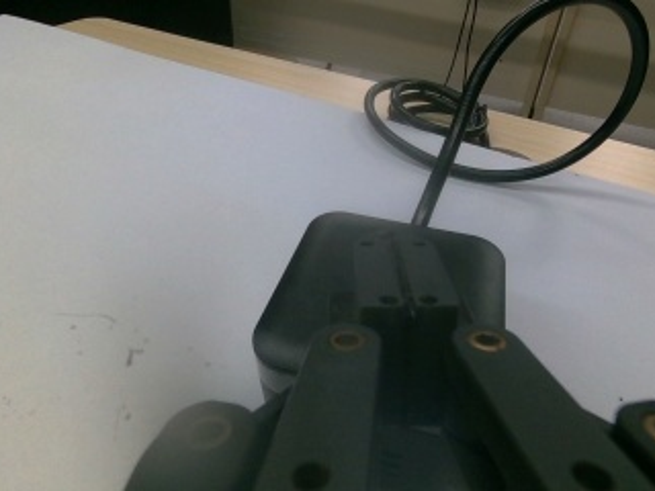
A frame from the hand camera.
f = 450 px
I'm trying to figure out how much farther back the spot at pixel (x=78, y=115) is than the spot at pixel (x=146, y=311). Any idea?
13.5 centimeters
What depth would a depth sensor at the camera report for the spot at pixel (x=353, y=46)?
142.8 centimeters
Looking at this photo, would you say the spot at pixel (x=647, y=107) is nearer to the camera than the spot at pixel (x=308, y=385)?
No
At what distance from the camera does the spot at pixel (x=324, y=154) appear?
28.0 centimeters
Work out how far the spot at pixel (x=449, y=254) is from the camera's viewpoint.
11.8 centimeters
